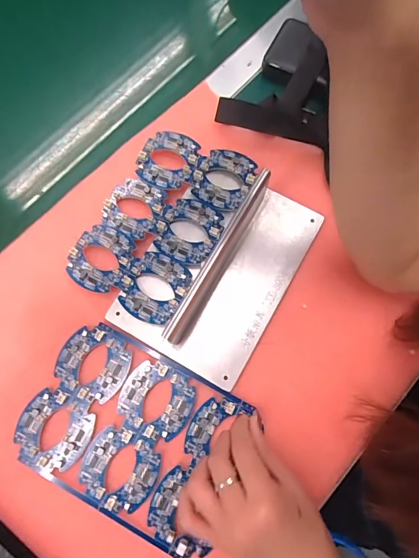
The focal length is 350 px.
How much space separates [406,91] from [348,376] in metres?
0.246

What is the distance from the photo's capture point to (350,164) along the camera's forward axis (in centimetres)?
24.3

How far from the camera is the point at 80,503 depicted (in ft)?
1.017

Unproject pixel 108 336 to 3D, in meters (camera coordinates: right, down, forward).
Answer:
(-0.099, 0.056, 0.345)

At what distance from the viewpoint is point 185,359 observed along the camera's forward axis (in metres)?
0.336

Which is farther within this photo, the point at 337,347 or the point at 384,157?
the point at 337,347

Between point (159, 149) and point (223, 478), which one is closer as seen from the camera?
point (223, 478)

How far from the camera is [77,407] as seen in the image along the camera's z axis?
0.329 metres

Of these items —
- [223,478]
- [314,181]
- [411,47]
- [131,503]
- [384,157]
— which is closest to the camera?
[411,47]

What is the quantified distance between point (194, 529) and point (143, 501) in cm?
6.5

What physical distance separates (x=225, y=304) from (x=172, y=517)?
0.193 m

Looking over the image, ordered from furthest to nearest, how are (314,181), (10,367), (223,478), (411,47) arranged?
(314,181) > (10,367) > (223,478) > (411,47)

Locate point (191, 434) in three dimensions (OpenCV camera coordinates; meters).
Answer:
(-0.017, 0.143, 0.324)

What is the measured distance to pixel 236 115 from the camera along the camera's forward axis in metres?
0.386

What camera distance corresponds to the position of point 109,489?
12.32 inches

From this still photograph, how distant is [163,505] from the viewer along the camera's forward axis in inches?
12.13

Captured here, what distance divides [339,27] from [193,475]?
301 mm

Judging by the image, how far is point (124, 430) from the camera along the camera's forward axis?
324 millimetres

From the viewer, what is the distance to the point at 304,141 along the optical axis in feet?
1.264

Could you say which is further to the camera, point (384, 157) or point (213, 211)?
point (213, 211)

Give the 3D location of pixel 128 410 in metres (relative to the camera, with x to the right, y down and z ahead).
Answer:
(-0.076, 0.123, 0.329)

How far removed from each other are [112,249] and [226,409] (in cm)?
19.2

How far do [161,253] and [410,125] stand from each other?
0.229 meters
